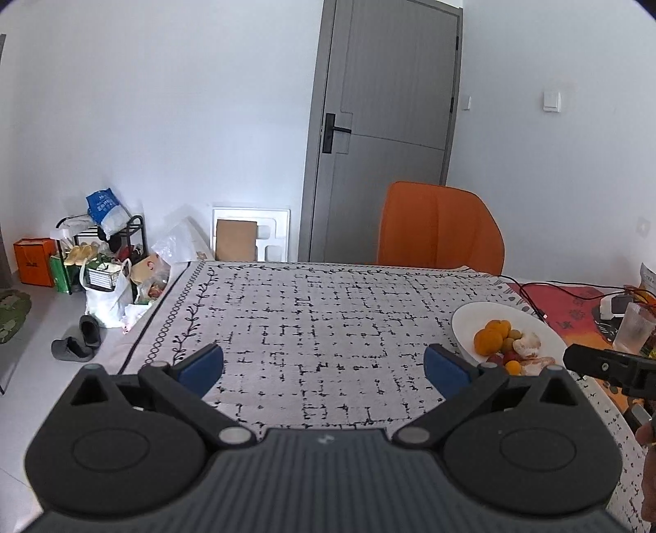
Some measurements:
- What is the depth value of the surface at column 161, row 123? (in metres)
- roughly 1.41 m
- Distance, the surface at column 294, row 87 to the surface at column 161, row 123? (in metres)
- roughly 0.79 m
- The surface at column 242, row 303 is how far from the camera? (in metres)
- roughly 0.45 m
